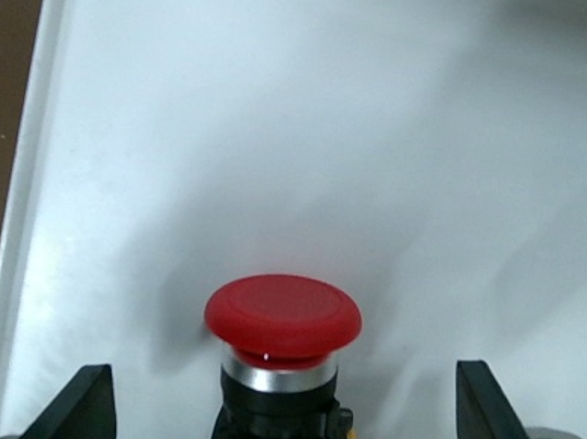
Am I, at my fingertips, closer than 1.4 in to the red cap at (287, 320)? yes
